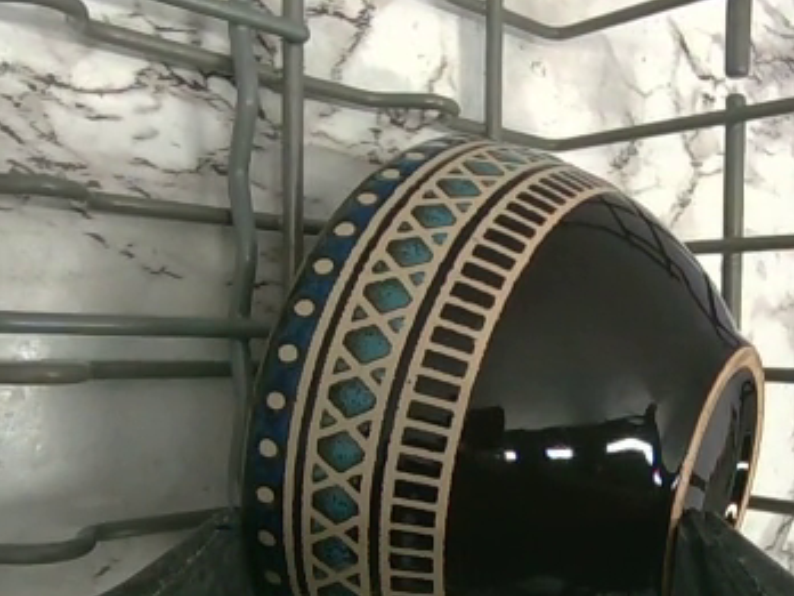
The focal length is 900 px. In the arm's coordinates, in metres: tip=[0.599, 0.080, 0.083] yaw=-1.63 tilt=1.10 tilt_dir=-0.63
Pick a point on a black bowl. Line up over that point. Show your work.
Black bowl: pixel (507, 478)
Going straight down, the gripper lands at: (478, 532)
Error right in the picture: about -0.013 m (measured in the arm's xy plane; from this camera angle, the point appears right of the landing spot)
Error up in the picture: about 0.011 m
Picture right, in the arm's axes = (cos(yaw), sin(yaw)) = (cos(-1.63), sin(-1.63)) = (-0.059, -0.998)
Picture up, in the arm's axes = (-sin(yaw), cos(yaw)) = (0.998, -0.059)
Move = error right * picture right + error up * picture up = -0.013 * (-0.059, -0.998) + 0.011 * (0.998, -0.059) = (0.012, 0.012) m
Target = tip + move = (0.599, 0.080) + (0.012, 0.012) = (0.611, 0.092) m
Distance to move = sqrt(0.012^2 + 0.012^2) = 0.017 m
Already lined up (within 0.02 m)? 0.017 < 0.02, so yes
